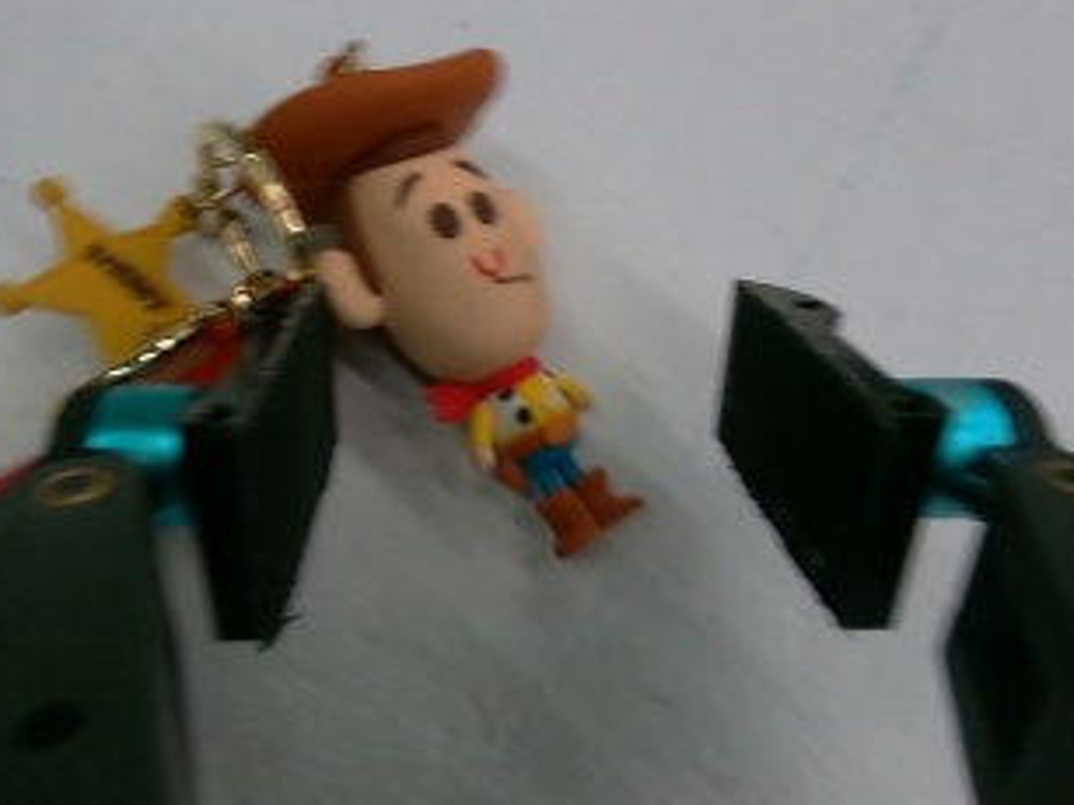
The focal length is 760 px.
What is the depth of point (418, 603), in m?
0.101
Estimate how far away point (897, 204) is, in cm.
14.0
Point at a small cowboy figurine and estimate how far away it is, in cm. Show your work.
Location: (428, 274)
Endpoints: (363, 70), (582, 547)
Apparent size = √((582 − 363)² + (547 − 70)²) = 525 px
Physical size ≈ 7.2 cm
Distance = focal length × physical size / apparent size = 760 × 7.2 / 525 = 10.4 cm
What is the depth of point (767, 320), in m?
0.088
